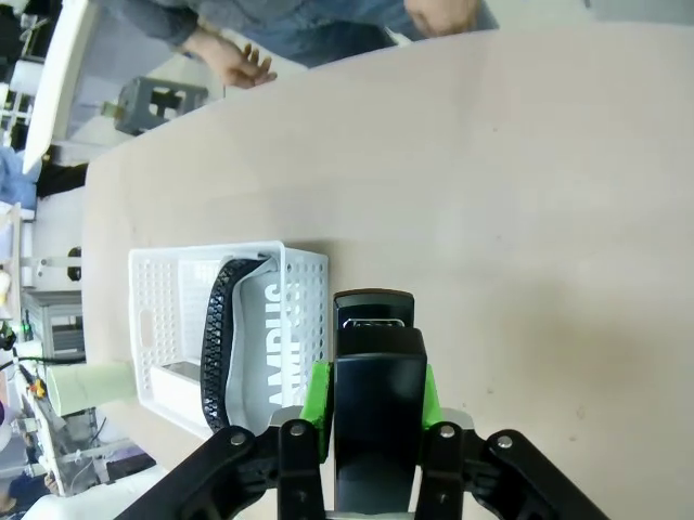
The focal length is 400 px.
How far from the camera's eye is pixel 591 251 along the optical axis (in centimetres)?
20.6

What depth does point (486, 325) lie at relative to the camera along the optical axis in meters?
0.250

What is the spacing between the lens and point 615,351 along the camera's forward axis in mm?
198

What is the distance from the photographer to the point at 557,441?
220 mm

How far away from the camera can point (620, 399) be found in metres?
0.195

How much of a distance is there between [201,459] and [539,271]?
0.217m

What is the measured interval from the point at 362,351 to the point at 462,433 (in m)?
0.037

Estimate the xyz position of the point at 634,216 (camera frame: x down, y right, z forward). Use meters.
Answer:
(-0.033, 0.175, 0.188)

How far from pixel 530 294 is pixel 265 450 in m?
0.196

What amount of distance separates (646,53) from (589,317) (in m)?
0.175

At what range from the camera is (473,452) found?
0.320ft

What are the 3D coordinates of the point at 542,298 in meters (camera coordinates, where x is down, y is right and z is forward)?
(0.017, 0.127, 0.227)

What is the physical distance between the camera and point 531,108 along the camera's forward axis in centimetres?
21.8

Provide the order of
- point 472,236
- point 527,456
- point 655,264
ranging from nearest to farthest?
1. point 527,456
2. point 655,264
3. point 472,236

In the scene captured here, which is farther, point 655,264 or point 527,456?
point 655,264

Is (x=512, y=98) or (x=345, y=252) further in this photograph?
(x=345, y=252)

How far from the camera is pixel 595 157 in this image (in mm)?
198
